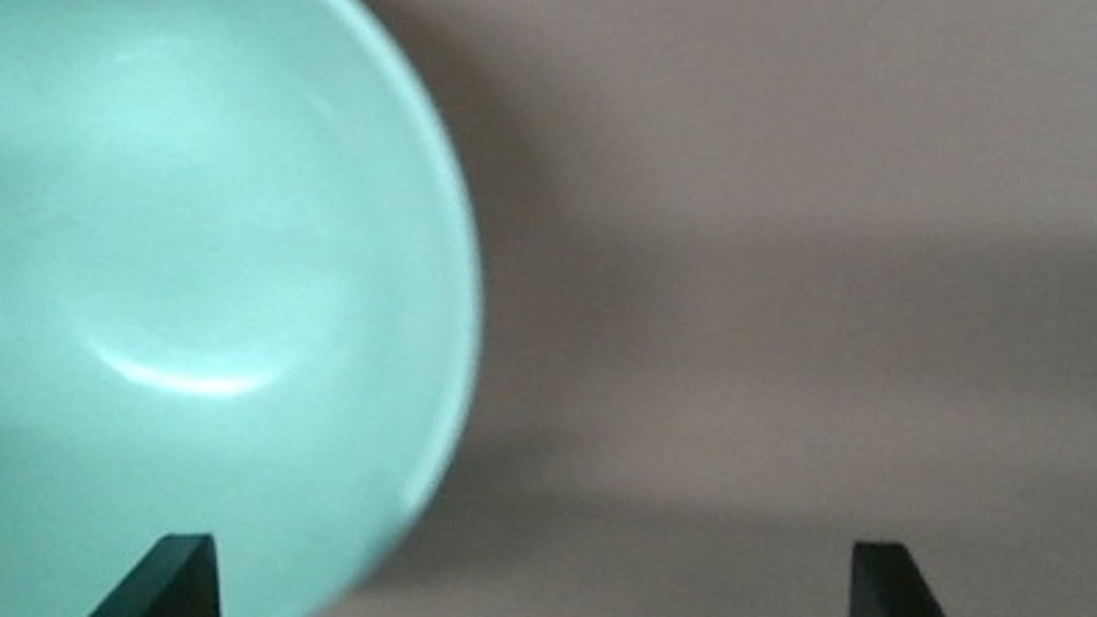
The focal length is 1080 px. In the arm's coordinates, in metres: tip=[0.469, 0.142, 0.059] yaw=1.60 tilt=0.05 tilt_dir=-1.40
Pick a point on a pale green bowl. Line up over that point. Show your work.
Pale green bowl: pixel (98, 251)
Where the gripper would land: (576, 421)
Gap right in the image ≈ -0.098 m
Gap up in the image ≈ 0.038 m
Image right, in the arm's axes = (cos(yaw), sin(yaw)) = (cos(1.60), sin(1.60)) = (-0.029, 1.000)
Image up, in the arm's axes = (-sin(yaw), cos(yaw)) = (-1.000, -0.029)
Move = gap right × image right + gap up × image up = -0.098 × (-0.029, 1.000) + 0.038 × (-1.000, -0.029) = (-0.035, -0.099) m
New position = tip + move = (0.469, 0.142) + (-0.035, -0.099) = (0.434, 0.043) m
Distance to move = √((-0.035)² + (-0.099)²) = 0.105 m
Lined up before moving (within 0.02 m)? 0.105 ≥ 0.02, so no
